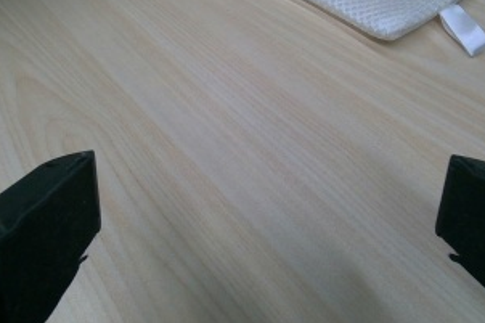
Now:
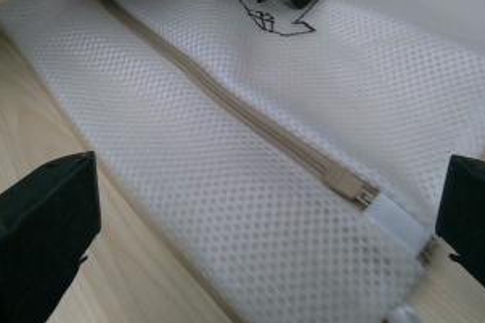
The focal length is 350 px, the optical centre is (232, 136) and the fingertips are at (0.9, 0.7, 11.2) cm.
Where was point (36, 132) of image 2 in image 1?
[34, 100]
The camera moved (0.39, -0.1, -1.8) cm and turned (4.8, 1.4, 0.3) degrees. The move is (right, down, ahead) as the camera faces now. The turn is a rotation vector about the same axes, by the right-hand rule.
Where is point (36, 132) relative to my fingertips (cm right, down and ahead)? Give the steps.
Match in image 1: (34, 100)
Lens distortion: small
Without the rotation = (34, 100) rotated by (-4.8, -1.4, -0.3) degrees = (23, 130)
Disparity in x = 23 - 36 = -13 px
Pixels from centre = 23 - 232 = -209 px
Depth = (focal length · move right - pixels from centre · move ahead) / disparity = (350 · 0.39 - (-209) · (-1.8)) / (-13) = (136.5 - 376.2) / (-13) = -239.7 / (-13) = 18.4 cm
Right of the camera = (x - centre x) · depth / focal length = (36 - 232) · 18.4 / 350 = -10.3 cm
Down from the camera = (y - centre y) · depth / focal length = (132 - 136) · 18.4 / 350 = -0.2 cm
Offset = (right, down, depth) - fingertips = (-10.3, -0.2, 18.4) - (0.9, 0.7, 11.2) = (-11.2, -0.9, 7.2) cm
If I closed now, would that point be between the fingertips? no
